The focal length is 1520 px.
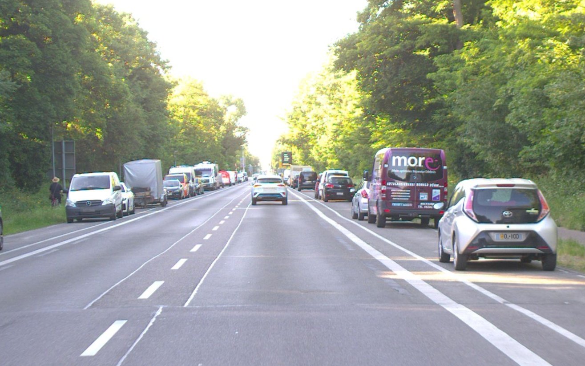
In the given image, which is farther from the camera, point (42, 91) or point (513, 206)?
point (42, 91)

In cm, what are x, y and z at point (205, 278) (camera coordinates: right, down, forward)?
(-128, 140, 2232)

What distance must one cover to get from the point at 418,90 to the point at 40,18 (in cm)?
1942

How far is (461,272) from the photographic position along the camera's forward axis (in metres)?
23.6

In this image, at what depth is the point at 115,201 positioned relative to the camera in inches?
2280

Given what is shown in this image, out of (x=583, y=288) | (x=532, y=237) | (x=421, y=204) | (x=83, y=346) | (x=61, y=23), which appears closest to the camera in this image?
(x=83, y=346)

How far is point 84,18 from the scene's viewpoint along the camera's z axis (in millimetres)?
74685

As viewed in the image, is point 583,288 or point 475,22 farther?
point 475,22

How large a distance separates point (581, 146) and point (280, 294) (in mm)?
26971

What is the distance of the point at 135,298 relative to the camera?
18789mm

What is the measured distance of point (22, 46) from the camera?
73.3 meters

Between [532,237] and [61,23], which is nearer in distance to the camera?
[532,237]

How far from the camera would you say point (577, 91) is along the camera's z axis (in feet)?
142

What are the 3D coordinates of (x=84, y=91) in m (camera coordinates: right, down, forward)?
(-10.47, -4.60, 76.82)

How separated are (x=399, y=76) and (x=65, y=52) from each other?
55.9 feet

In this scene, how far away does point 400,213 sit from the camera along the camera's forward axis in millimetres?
44838

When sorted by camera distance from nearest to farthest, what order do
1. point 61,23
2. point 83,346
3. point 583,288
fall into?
1. point 83,346
2. point 583,288
3. point 61,23

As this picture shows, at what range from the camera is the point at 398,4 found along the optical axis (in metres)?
80.0

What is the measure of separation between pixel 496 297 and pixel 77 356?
24.1 feet

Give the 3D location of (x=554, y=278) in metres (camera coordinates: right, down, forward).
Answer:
(3.87, 1.39, 22.50)

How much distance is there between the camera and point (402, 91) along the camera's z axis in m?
79.0

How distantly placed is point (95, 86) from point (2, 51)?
6747 millimetres

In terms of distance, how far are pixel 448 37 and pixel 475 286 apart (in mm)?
56752
